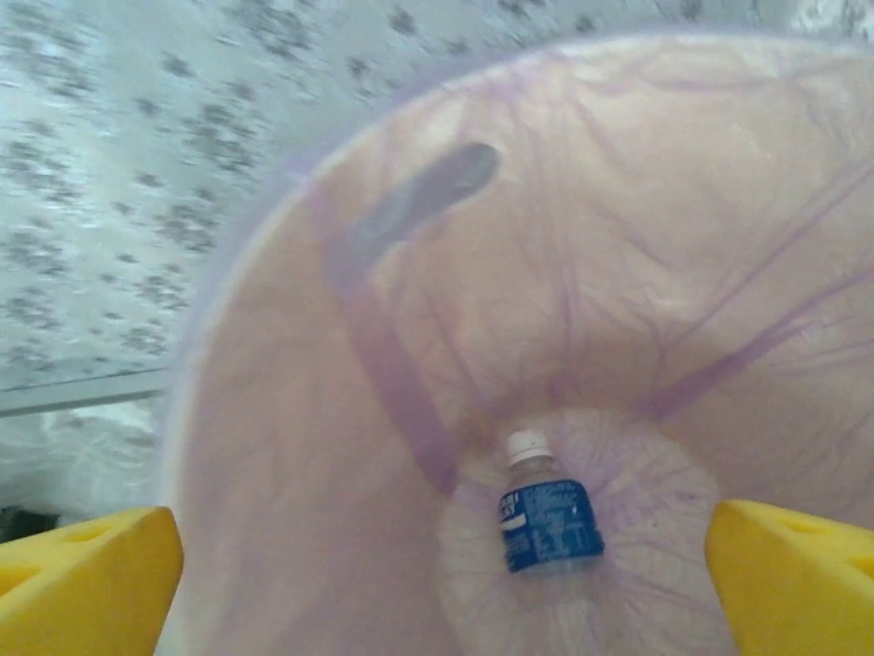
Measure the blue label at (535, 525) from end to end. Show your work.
Real size ≈ 6.3 cm
Edge pixels: (503, 532), (593, 515)
Apparent size = √((593 - 503)² + (532 - 515)²) = 92 px
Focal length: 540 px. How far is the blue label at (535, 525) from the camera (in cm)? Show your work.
Depth = focal length × real size / apparent size = 540 × 6.3 / 92 = 37.0 cm
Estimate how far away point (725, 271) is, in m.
0.265
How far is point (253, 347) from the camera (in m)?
0.169
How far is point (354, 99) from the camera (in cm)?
28.9
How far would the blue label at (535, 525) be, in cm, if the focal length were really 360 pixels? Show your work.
Depth = focal length × real size / apparent size = 360 × 6.3 / 92 = 24.7 cm
